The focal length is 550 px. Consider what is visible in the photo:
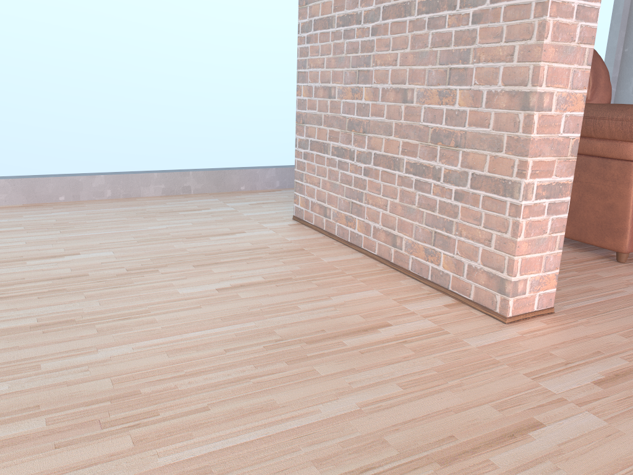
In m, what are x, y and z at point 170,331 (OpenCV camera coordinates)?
(-0.39, 0.25, 1.48)

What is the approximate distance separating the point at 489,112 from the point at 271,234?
120 centimetres

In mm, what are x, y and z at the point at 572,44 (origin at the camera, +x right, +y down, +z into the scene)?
(676, -511, 1449)

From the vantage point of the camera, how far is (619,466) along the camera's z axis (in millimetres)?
996

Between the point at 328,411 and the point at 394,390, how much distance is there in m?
0.17

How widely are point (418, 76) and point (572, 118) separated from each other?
0.53 metres

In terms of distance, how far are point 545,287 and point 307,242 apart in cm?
103

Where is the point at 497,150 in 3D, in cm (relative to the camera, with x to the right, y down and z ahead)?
(52, -25, 157)

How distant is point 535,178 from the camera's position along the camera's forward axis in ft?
4.95

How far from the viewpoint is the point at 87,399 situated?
1.15 metres

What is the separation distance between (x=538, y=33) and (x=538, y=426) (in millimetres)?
964

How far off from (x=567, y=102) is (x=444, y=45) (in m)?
0.43

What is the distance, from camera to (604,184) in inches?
86.1

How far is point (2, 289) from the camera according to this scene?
173 cm

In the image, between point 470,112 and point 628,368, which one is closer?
point 628,368

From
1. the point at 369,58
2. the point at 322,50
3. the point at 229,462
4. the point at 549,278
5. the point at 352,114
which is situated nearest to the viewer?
the point at 229,462

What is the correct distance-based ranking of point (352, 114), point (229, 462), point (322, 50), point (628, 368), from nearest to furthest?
1. point (229, 462)
2. point (628, 368)
3. point (352, 114)
4. point (322, 50)

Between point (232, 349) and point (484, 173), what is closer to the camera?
point (232, 349)

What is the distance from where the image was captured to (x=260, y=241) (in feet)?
7.76

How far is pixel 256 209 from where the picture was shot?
2.99 meters

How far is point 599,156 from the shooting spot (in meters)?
2.20

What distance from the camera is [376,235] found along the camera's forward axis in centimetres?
215

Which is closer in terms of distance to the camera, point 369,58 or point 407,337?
point 407,337
